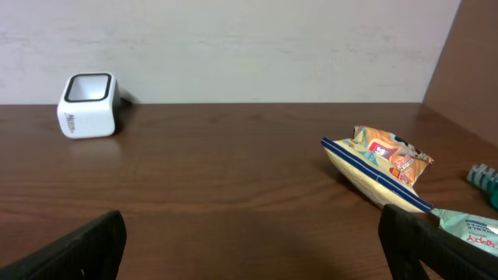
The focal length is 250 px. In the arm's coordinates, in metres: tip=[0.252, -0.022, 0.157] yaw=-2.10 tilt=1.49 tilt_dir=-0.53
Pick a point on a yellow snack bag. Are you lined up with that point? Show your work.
Yellow snack bag: at (377, 166)
Where the gripper would land if lowered straight down: below the picture
Gap right in the picture ≈ 0.167 m
Gap up in the picture ≈ 0.197 m
Picture right, in the arm's axes = (cos(yaw), sin(yaw)) = (cos(-2.10), sin(-2.10)) = (-0.505, -0.863)
Picture up, in the arm's axes = (-sin(yaw), cos(yaw)) = (0.863, -0.505)
Move = gap right × picture right + gap up × picture up = 0.167 × (-0.505, -0.863) + 0.197 × (0.863, -0.505) = (0.086, -0.244) m
Goal = tip + move = (0.252, -0.022) + (0.086, -0.244) = (0.338, -0.266) m
Distance to move = √(0.086² + (-0.244)²) = 0.259 m
Lined up (within 0.02 m)? 0.259 ≥ 0.02, so no
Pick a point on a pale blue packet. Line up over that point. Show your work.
Pale blue packet: at (471, 226)
Where the gripper would land if lowered straight down: below the picture
Gap right in the picture ≈ 0.244 m
Gap up in the picture ≈ 0.126 m
Picture right, in the arm's axes = (cos(yaw), sin(yaw)) = (cos(-2.10), sin(-2.10)) = (-0.505, -0.863)
Picture up, in the arm's axes = (-sin(yaw), cos(yaw)) = (0.863, -0.505)
Move = gap right × picture right + gap up × picture up = 0.244 × (-0.505, -0.863) + 0.126 × (0.863, -0.505) = (-0.014, -0.274) m
Goal = tip + move = (0.252, -0.022) + (-0.014, -0.274) = (0.238, -0.296) m
Distance to move = √((-0.014)² + (-0.274)²) = 0.274 m
Already lined up (within 0.02 m)? 0.274 ≥ 0.02, so no
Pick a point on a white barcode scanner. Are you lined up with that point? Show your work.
White barcode scanner: at (88, 105)
Where the gripper would land if lowered straight down: below the picture
Gap right in the picture ≈ -0.277 m
Gap up in the picture ≈ 0.342 m
Picture right, in the arm's axes = (cos(yaw), sin(yaw)) = (cos(-2.10), sin(-2.10)) = (-0.505, -0.863)
Picture up, in the arm's axes = (-sin(yaw), cos(yaw)) = (0.863, -0.505)
Move = gap right × picture right + gap up × picture up = -0.277 × (-0.505, -0.863) + 0.342 × (0.863, -0.505) = (0.435, 0.066) m
Goal = tip + move = (0.252, -0.022) + (0.435, 0.066) = (0.687, 0.044) m
Distance to move = √(0.435² + 0.066²) = 0.440 m
Lined up (within 0.02 m)? 0.440 ≥ 0.02, so no
